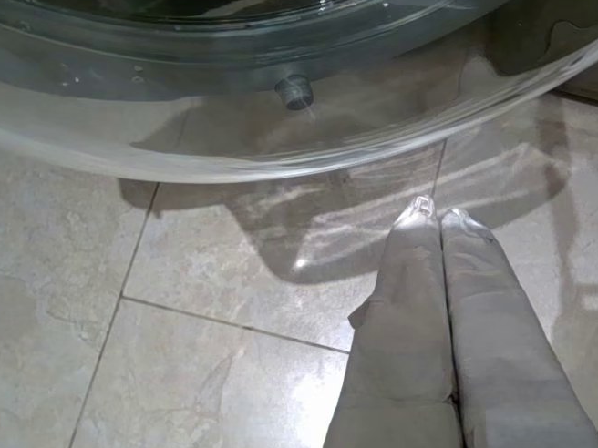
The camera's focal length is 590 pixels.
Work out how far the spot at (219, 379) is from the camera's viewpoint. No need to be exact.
About 0.71 meters.
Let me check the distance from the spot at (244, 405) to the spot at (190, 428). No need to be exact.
About 0.07 meters.
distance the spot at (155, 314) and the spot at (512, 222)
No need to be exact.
About 0.45 meters.
